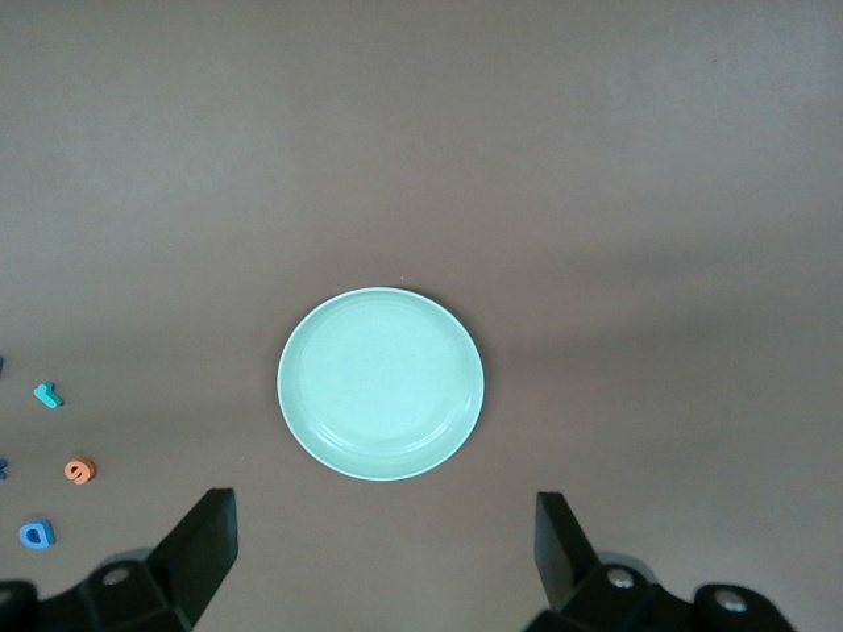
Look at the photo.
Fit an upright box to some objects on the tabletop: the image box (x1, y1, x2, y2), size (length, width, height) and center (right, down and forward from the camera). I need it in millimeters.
- turquoise plate: [278, 287, 483, 481], [192, 191, 20], [-39, 68, 501] mm

